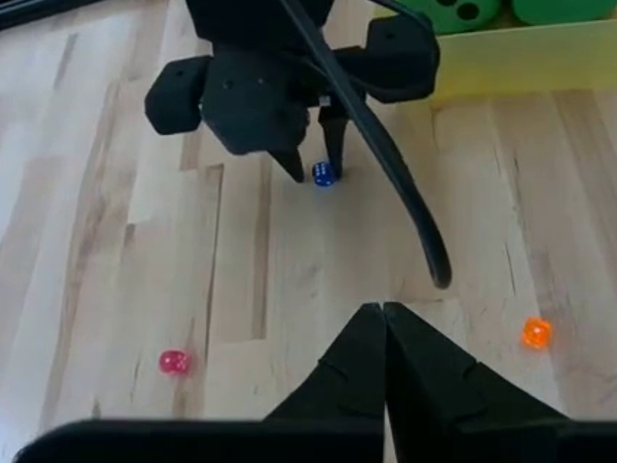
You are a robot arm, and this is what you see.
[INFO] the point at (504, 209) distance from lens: 12.2 inches.
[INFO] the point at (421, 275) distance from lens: 12.2 inches.
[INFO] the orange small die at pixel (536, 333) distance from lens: 10.2 inches.
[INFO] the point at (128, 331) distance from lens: 14.2 inches.
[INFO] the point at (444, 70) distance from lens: 13.3 inches.
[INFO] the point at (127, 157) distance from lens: 17.6 inches.
